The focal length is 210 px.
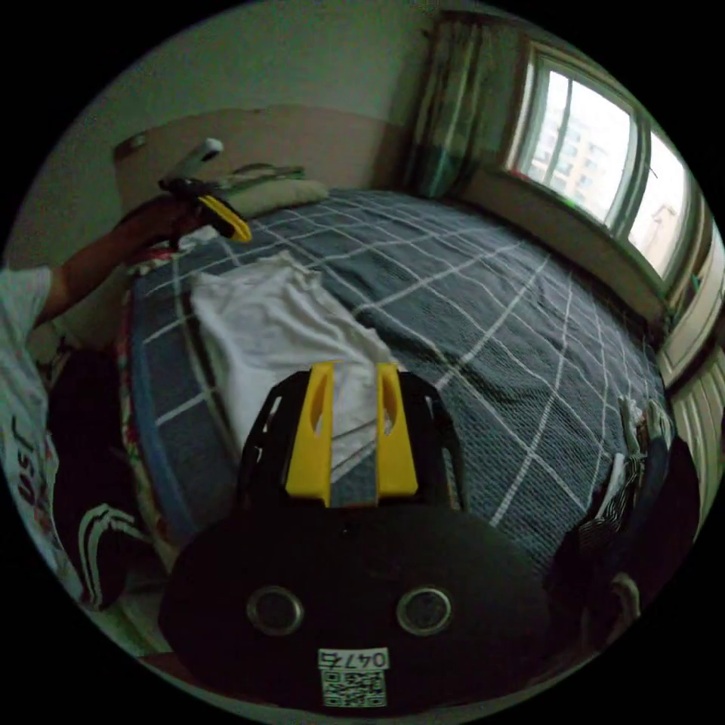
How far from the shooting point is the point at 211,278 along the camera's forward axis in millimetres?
391

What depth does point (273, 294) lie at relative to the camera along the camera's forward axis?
0.381 meters

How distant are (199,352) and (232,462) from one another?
0.191 metres

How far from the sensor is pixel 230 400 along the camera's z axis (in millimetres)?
250

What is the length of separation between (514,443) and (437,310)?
296 millimetres

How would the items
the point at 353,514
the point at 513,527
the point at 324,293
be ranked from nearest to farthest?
the point at 353,514 < the point at 513,527 < the point at 324,293

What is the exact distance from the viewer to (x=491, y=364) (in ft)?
1.181

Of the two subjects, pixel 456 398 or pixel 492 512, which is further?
pixel 456 398

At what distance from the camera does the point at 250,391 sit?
10.38 inches

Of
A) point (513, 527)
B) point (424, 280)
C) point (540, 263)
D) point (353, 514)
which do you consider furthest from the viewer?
point (540, 263)

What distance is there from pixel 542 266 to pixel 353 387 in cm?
120.1

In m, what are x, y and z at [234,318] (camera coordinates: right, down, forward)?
(-0.232, -0.087, 0.332)

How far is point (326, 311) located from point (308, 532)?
0.361 meters

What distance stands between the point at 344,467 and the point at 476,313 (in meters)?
0.426

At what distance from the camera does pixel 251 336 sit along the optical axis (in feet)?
1.036

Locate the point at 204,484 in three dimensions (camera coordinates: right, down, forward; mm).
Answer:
(-189, 138, 186)

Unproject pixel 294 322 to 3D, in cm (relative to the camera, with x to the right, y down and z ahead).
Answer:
(-12.1, -7.7, 34.7)

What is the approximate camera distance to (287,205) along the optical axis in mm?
729

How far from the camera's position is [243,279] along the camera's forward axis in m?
0.404

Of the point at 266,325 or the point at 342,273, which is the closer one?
the point at 266,325

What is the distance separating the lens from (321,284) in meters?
0.419

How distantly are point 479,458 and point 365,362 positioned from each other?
21.9 centimetres

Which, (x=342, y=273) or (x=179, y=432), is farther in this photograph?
(x=342, y=273)
